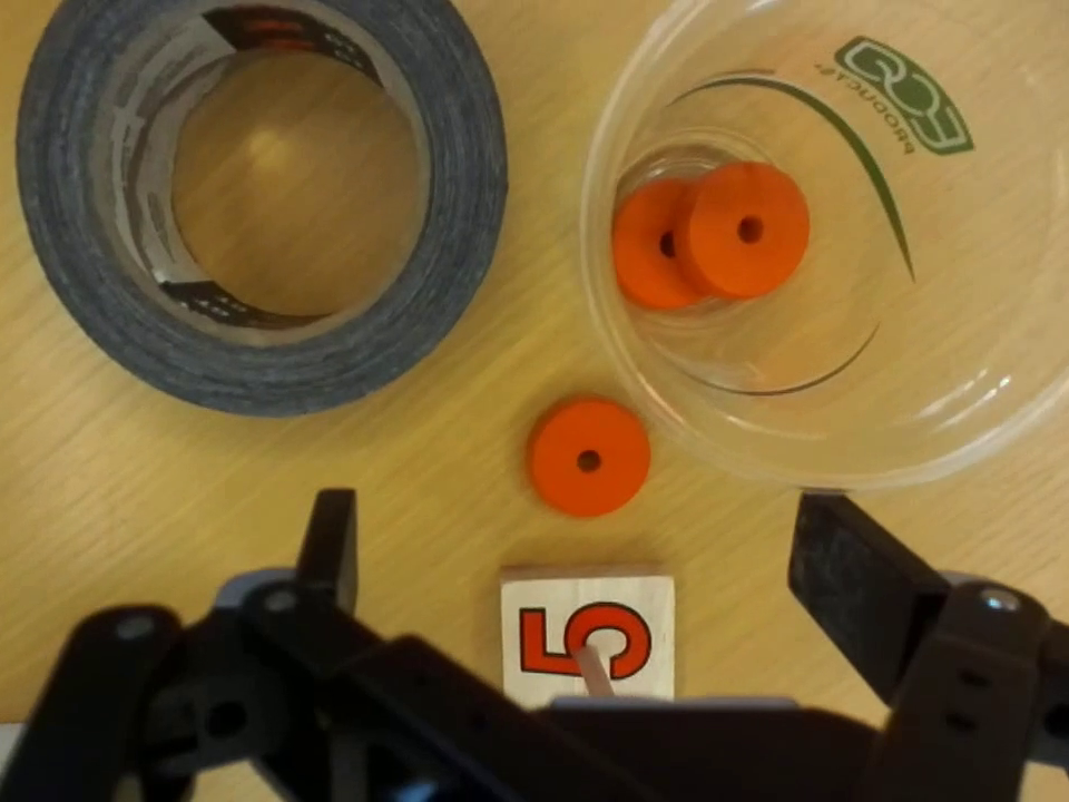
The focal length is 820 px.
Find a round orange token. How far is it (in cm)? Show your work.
Pixel: (656, 285)
Edge pixels: (645, 184), (664, 309)
Size in pixels = sqrt((664 - 645)**2 + (309 - 184)**2) = 126 px
Real size ~ 3.7 cm
Depth = focal length * real size / size in pixels = 820 * 3.7 / 126 = 24.1 cm
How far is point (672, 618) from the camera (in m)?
0.26
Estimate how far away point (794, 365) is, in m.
0.25
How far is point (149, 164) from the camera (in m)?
0.23
